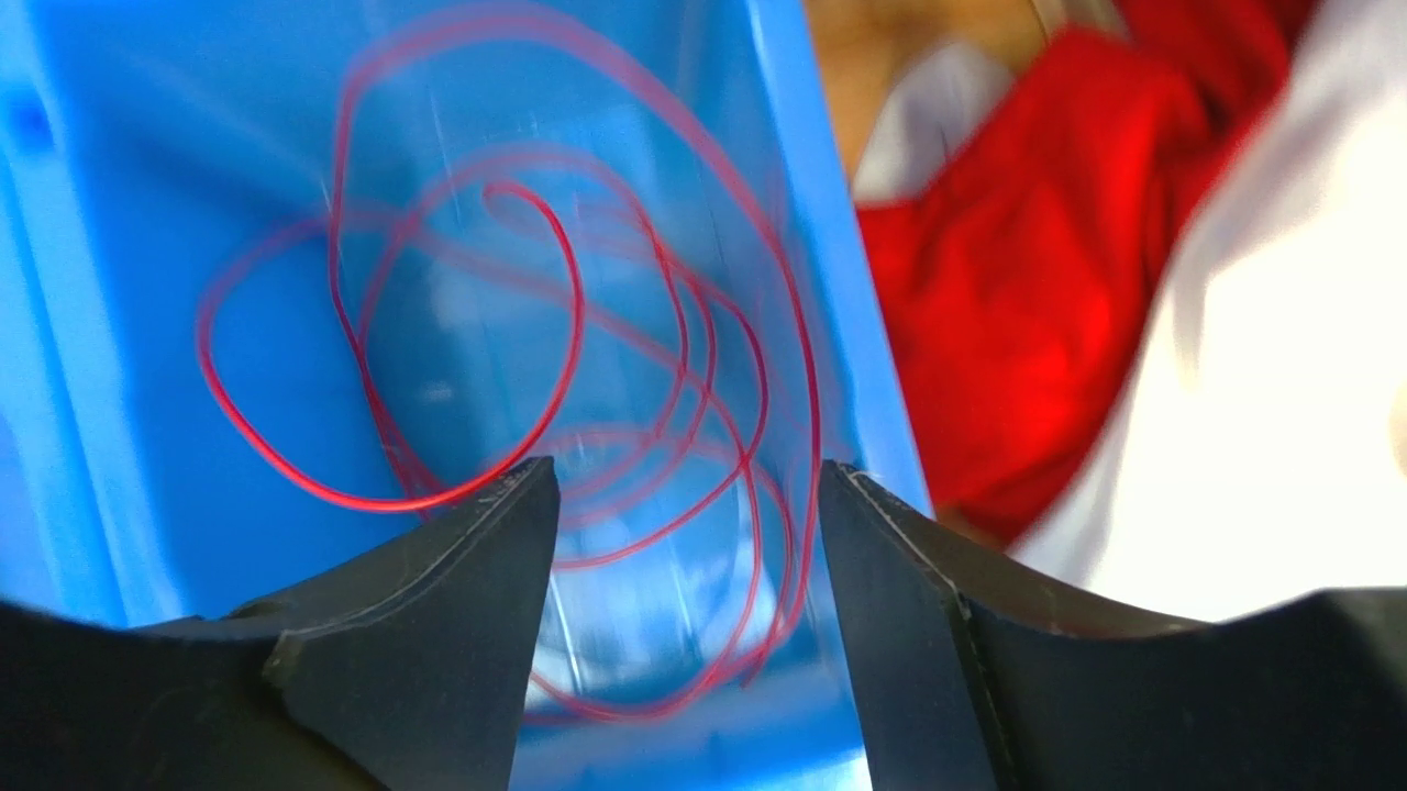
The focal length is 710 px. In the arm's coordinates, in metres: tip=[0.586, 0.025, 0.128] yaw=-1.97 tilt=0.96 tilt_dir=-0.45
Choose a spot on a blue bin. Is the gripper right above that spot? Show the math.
Blue bin: pixel (99, 412)
Spot straight below the gripper: (676, 463)
Gap right in the image ≈ -0.113 m
Gap up in the image ≈ 0.012 m
Image right, in the arm's axes = (cos(yaw), sin(yaw)) = (cos(-1.97), sin(-1.97)) = (-0.389, -0.921)
Image up, in the arm's axes = (-sin(yaw), cos(yaw)) = (0.921, -0.389)
Move = gap right × image right + gap up × image up = -0.113 × (-0.389, -0.921) + 0.012 × (0.921, -0.389) = (0.055, 0.099) m
Target = tip + move = (0.586, 0.025) + (0.055, 0.099) = (0.641, 0.124) m
Length of the move = √(0.055² + 0.099²) = 0.113 m
Lined up (within 0.02 m)? 0.113 ≥ 0.02, so no
